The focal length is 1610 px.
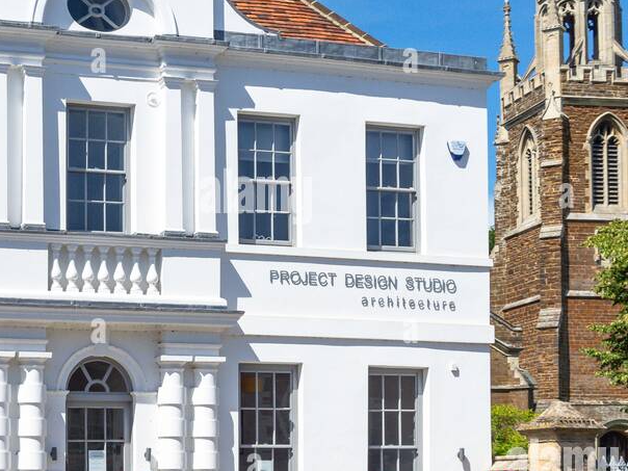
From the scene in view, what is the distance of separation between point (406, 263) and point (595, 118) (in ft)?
169

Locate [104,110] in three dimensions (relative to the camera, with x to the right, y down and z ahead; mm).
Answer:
(-2847, -1696, 21813)

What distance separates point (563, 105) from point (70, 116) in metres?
53.4

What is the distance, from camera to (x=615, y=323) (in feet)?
98.2

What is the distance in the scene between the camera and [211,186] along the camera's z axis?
864 inches

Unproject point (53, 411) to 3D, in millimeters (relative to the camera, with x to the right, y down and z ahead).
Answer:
(-3377, 2279, 20768)

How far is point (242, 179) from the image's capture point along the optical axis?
73.8 feet

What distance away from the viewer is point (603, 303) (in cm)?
6973

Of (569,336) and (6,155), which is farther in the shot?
(569,336)

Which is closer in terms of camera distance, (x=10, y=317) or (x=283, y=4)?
(x=10, y=317)

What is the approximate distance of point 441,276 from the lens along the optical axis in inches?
925

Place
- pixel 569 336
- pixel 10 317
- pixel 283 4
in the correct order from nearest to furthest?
pixel 10 317 → pixel 283 4 → pixel 569 336

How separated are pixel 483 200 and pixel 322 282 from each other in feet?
9.50

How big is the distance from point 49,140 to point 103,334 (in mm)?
2663

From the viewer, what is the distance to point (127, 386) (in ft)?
70.5

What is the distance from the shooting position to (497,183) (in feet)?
262

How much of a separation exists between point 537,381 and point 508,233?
9.42 metres

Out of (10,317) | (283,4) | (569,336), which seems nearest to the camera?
(10,317)

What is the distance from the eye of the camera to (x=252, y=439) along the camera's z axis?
872 inches

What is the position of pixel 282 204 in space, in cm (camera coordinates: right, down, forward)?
(-45, -44, 2272)

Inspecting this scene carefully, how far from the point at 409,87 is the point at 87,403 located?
661 centimetres

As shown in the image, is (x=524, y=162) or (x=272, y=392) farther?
(x=524, y=162)

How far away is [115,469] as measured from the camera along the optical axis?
21353mm
